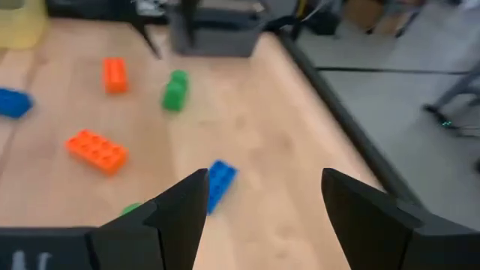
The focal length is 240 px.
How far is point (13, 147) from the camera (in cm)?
28.4
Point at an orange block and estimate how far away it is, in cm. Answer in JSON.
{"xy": [103, 154], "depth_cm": 28.2}
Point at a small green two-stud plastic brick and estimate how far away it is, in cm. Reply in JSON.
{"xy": [177, 86], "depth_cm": 35.5}
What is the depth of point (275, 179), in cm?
33.6
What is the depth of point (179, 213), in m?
0.071
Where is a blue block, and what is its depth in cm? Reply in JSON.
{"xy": [16, 100], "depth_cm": 30.3}
